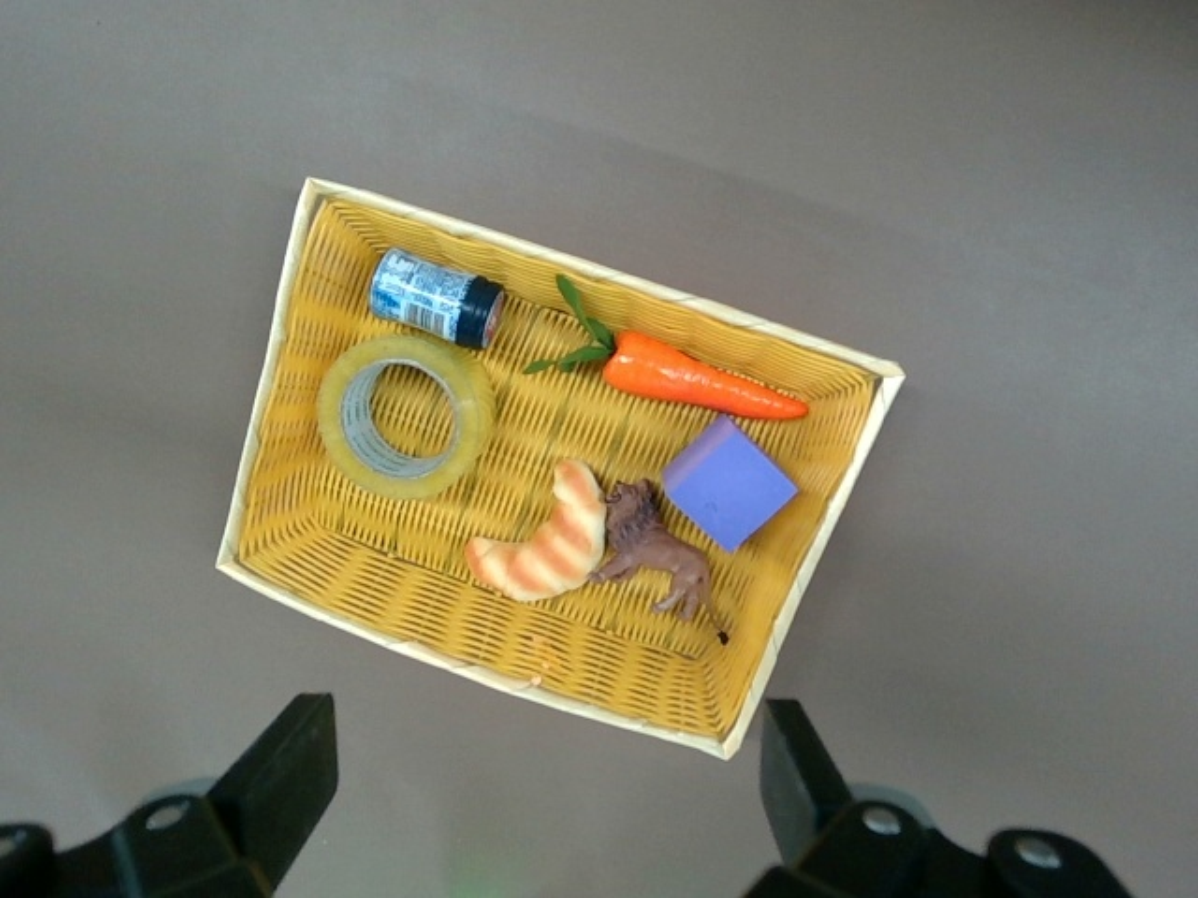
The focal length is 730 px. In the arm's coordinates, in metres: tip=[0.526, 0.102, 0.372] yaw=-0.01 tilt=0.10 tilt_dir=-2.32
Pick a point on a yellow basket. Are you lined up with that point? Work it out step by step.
Yellow basket: at (364, 562)
Spot straight below the gripper: (618, 437)
Offset right in the picture ≈ -0.193 m
Offset up in the picture ≈ -0.094 m
Picture right, in the arm's axes = (cos(yaw), sin(yaw)) = (cos(-0.01), sin(-0.01)) = (1.000, -0.010)
Picture up, in the arm's axes = (-sin(yaw), cos(yaw)) = (0.010, 1.000)
Move = offset right × picture right + offset up × picture up = -0.193 × (1.000, -0.010) + (-0.094) × (0.010, 1.000) = (-0.194, -0.092) m
Target = tip + move = (0.526, 0.102) + (-0.194, -0.092) = (0.332, 0.010) m
Length of the move = √((-0.194)² + (-0.092)²) = 0.215 m
Lined up (within 0.02 m)? 0.215 ≥ 0.02, so no
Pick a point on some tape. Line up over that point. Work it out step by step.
Tape: at (367, 459)
Spot straight below the gripper: (618, 437)
Offset right in the picture ≈ -0.171 m
Offset up in the picture ≈ -0.008 m
Picture right, in the arm's axes = (cos(yaw), sin(yaw)) = (cos(-0.01), sin(-0.01)) = (1.000, -0.010)
Picture up, in the arm's axes = (-sin(yaw), cos(yaw)) = (0.010, 1.000)
Move = offset right × picture right + offset up × picture up = -0.171 × (1.000, -0.010) + (-0.008) × (0.010, 1.000) = (-0.171, -0.006) m
Target = tip + move = (0.526, 0.102) + (-0.171, -0.006) = (0.355, 0.096) m
Length of the move = √((-0.171)² + (-0.006)²) = 0.171 m
Lined up already (within 0.02 m)? 0.171 ≥ 0.02, so no
